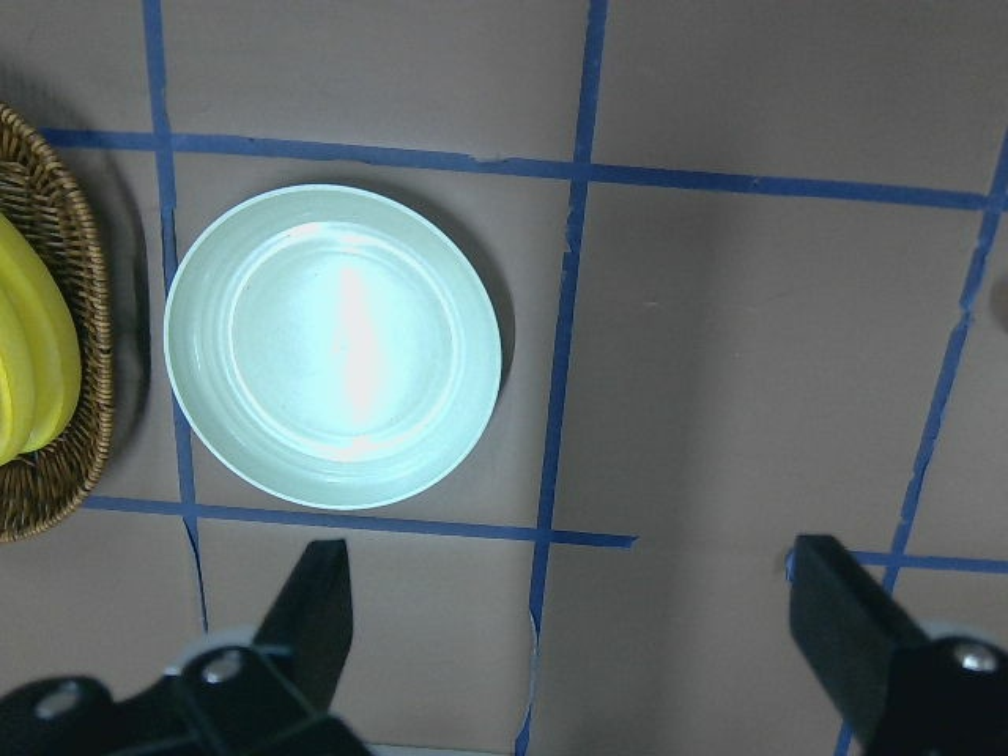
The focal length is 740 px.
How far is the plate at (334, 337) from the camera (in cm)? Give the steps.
Physical span ≈ 19.5 cm
Edge pixels: (164, 346), (500, 346)
Span in the image = 500 − 164 = 336 px
Depth = focal length × physical span / span in the image = 740 × 19.5 / 336 = 42.9 cm
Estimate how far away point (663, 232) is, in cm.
42.6
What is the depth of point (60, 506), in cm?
44.9
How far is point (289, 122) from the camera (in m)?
0.411
